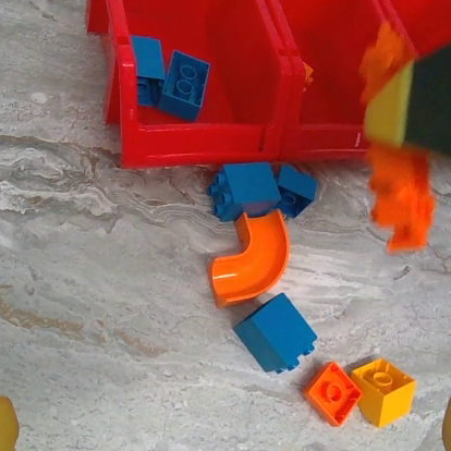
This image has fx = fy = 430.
Does the end effector have to travel left to line up with the blue brick? Return a boolean.
Answer: false
Ignoring left-right and up-down, how far ahead of the fingers along the gripper's axis is the blue brick?
Answer: 15.8 cm
